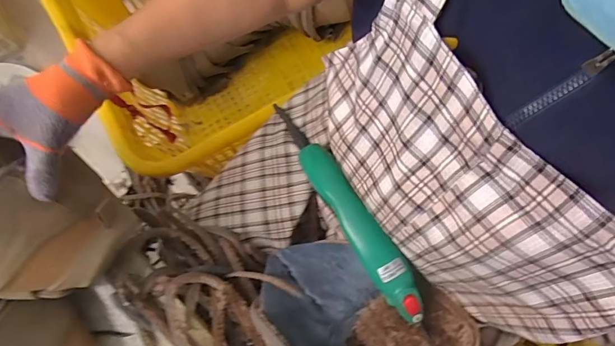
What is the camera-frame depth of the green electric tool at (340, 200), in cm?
45.1
